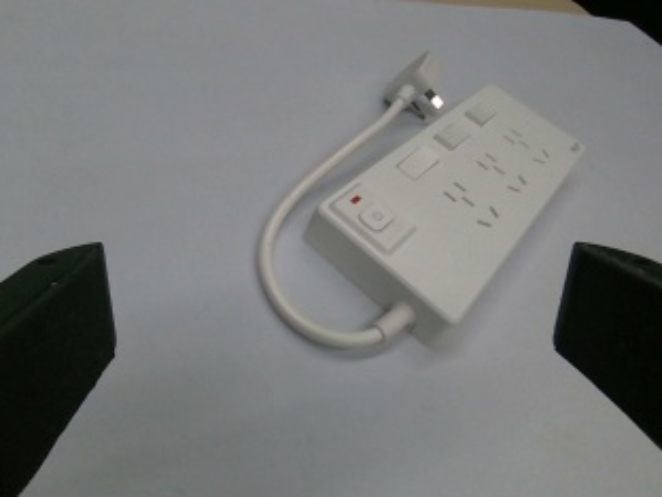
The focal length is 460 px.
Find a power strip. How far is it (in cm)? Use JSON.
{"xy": [421, 228], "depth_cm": 23.4}
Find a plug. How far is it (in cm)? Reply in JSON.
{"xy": [410, 88], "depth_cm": 31.5}
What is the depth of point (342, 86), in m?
0.336
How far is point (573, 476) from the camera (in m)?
0.203
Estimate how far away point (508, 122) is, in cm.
31.9
